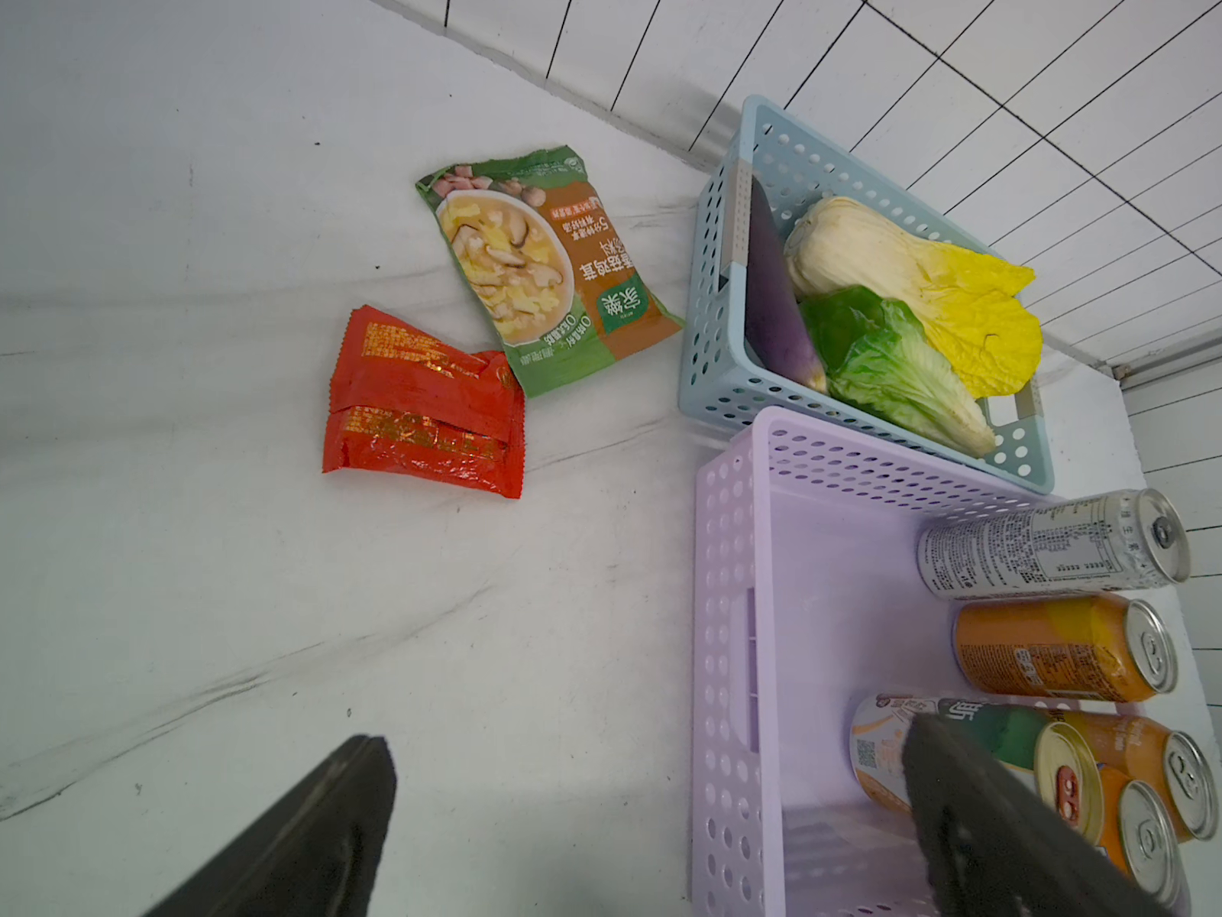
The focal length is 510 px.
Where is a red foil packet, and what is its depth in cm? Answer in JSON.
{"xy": [428, 406], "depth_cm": 25.6}
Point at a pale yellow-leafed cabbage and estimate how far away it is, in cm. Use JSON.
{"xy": [957, 288], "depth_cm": 38.4}
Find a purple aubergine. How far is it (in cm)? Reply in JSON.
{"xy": [779, 338], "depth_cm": 33.8}
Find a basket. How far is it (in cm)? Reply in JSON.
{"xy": [804, 170], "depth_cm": 38.5}
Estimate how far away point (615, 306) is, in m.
0.341
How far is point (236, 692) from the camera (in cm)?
21.7
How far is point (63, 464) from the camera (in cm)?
21.1
